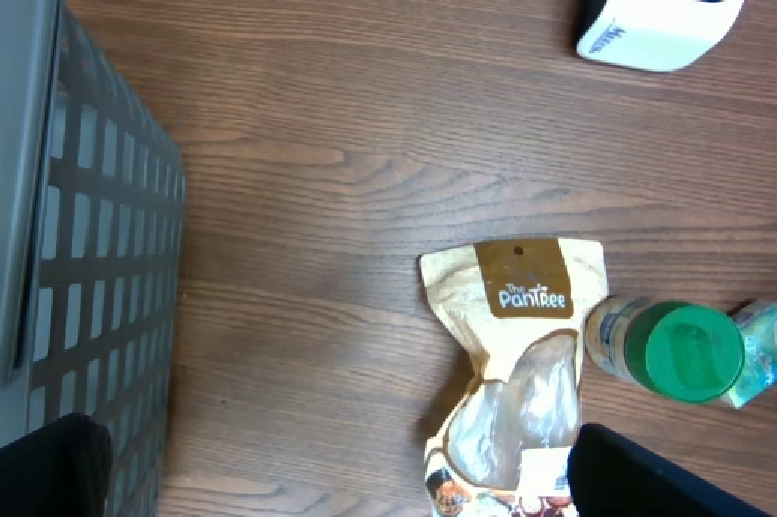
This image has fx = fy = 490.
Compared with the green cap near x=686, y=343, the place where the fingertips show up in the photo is lower.
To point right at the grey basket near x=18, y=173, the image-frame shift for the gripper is up.
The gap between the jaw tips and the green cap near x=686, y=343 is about 13 in.
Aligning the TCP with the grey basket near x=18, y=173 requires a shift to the left.
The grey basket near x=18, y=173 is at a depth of 5 in.
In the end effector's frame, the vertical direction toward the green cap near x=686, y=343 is down.
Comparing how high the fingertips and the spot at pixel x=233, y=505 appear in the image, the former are higher.
